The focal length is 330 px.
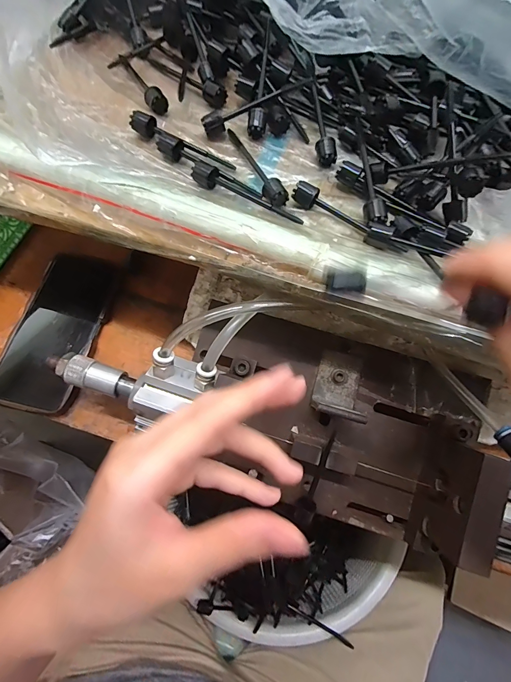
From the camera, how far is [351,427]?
27.8 centimetres

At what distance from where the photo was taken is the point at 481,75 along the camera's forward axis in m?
0.231

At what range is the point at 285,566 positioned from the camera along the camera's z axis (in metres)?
0.400

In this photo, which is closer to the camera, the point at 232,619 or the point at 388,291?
the point at 388,291

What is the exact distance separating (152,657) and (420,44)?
617 mm

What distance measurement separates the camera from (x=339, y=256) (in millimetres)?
201

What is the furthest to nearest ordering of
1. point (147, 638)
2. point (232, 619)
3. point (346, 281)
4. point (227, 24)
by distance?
point (232, 619) > point (147, 638) > point (227, 24) > point (346, 281)

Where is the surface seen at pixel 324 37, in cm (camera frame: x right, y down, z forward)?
(4.5, -19.7, 21.4)

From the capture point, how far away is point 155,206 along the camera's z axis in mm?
216

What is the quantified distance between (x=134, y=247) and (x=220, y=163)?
0.092m

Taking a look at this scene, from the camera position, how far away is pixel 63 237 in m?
0.366

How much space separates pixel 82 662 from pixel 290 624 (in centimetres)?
23.4

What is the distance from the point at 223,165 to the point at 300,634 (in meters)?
0.521

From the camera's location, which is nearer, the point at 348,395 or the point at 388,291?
the point at 388,291

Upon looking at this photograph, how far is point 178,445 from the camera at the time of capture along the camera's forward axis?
14.1cm

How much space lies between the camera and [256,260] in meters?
0.212

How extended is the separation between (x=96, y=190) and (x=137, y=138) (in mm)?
69

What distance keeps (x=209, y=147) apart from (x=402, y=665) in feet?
1.897

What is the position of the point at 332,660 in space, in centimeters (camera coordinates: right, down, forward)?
(9.0, 37.2, 38.3)

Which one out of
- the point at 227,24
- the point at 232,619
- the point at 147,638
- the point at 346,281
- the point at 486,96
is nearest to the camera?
the point at 346,281

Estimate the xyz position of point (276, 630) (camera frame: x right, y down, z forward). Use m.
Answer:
(0.025, 0.357, 0.406)

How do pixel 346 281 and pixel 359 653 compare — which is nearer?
pixel 346 281

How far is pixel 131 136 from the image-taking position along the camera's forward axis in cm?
25.7
